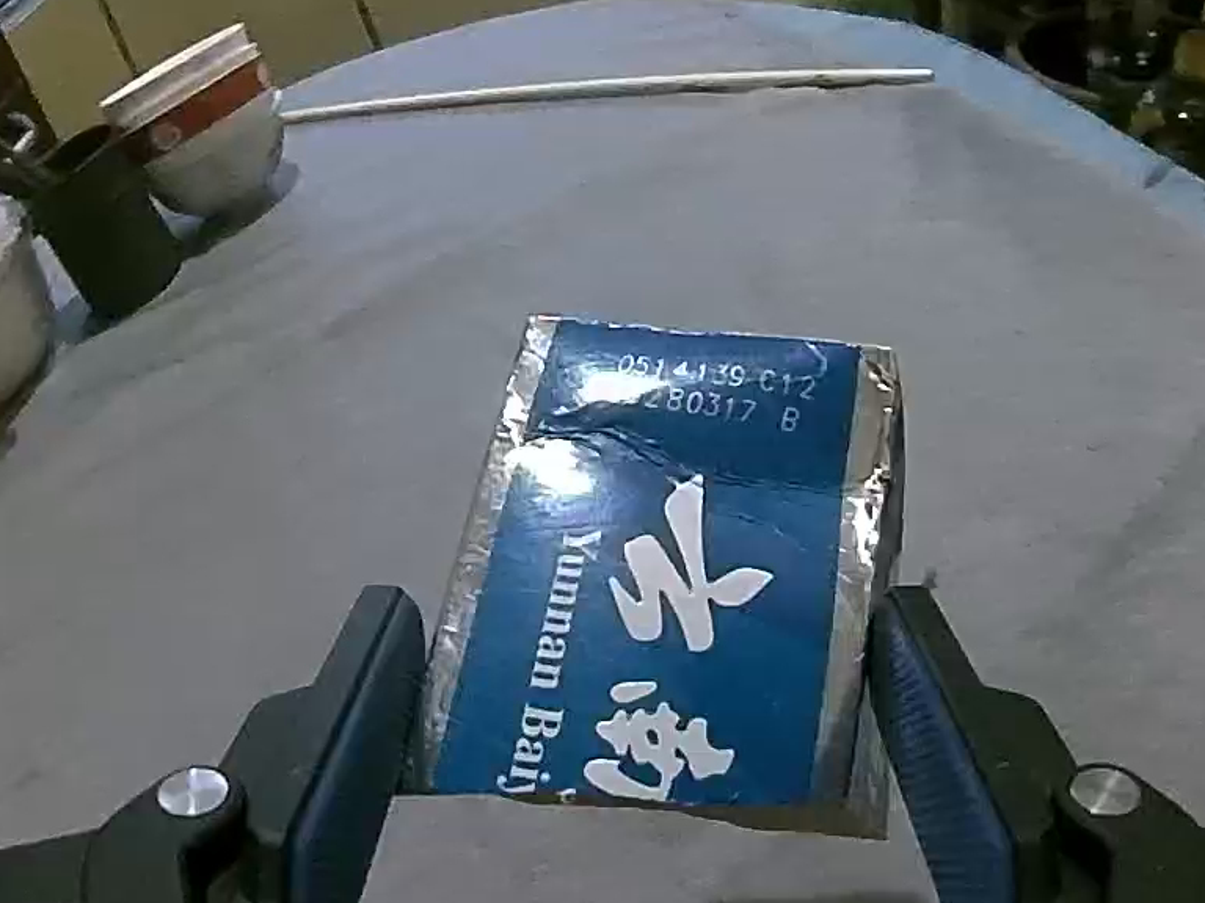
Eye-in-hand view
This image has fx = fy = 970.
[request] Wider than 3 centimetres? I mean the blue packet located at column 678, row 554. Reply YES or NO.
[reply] YES.
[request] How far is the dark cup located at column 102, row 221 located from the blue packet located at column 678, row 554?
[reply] That's roughly 53.6 centimetres.
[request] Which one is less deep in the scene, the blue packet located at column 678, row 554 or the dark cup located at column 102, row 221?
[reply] The blue packet, I think.
